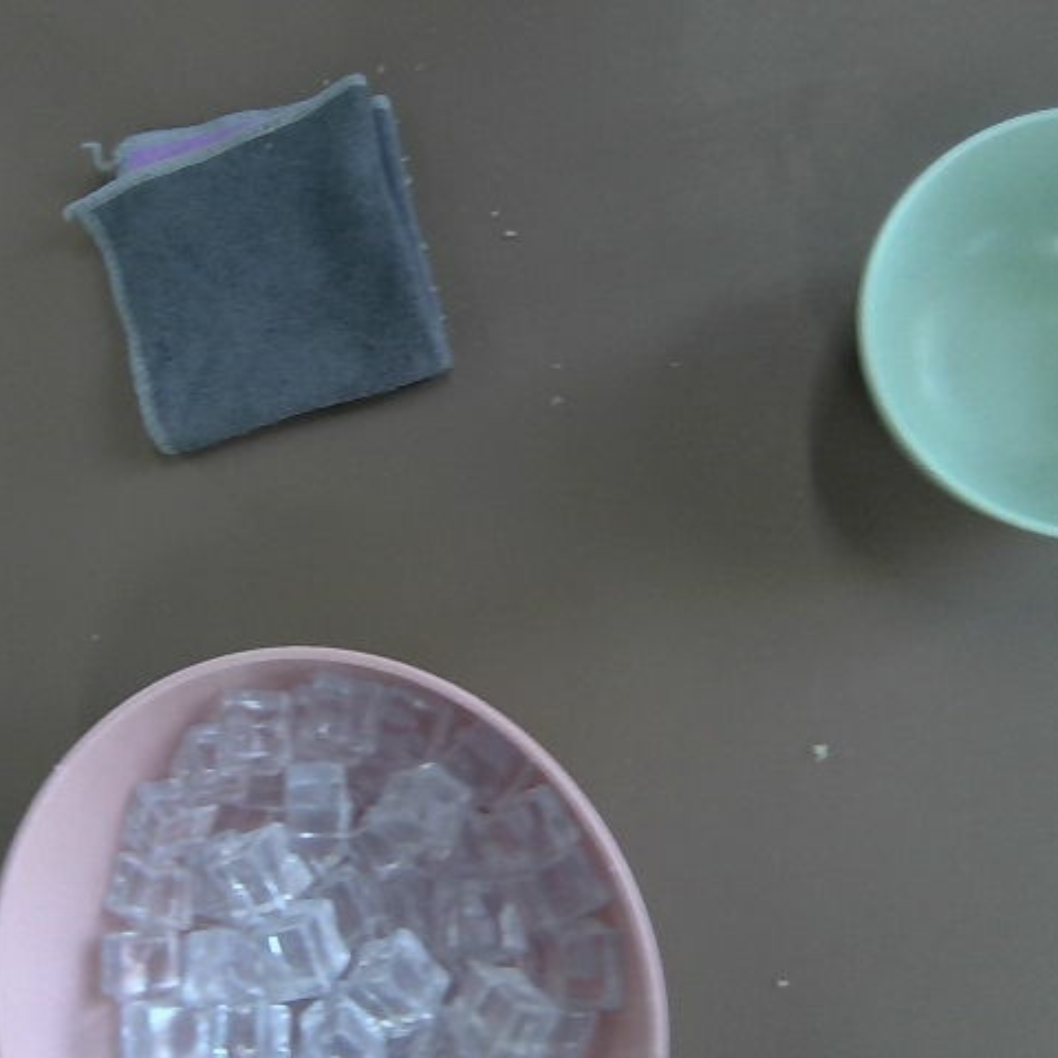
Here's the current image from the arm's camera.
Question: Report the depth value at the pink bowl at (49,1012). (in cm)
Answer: Roughly 32.3 centimeters

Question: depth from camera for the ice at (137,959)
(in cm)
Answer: Roughly 34.7 centimeters

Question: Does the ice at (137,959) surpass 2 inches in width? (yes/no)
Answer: No

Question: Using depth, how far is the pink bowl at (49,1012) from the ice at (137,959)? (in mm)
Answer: Roughly 32 millimeters

